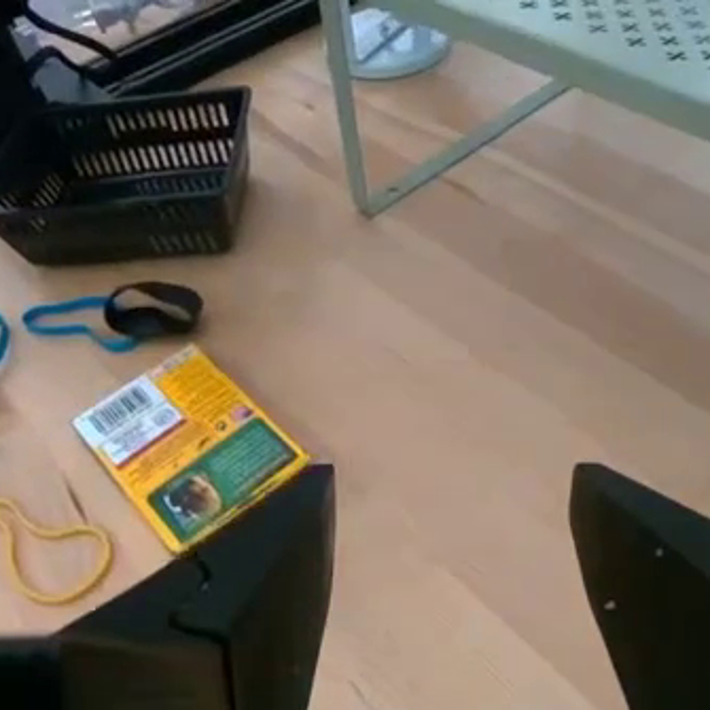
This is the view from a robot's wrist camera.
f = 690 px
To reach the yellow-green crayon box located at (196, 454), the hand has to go left.
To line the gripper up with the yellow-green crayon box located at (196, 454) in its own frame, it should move 4.1 in left and 3.5 in down.
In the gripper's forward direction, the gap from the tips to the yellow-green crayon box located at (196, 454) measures 7.5 in.
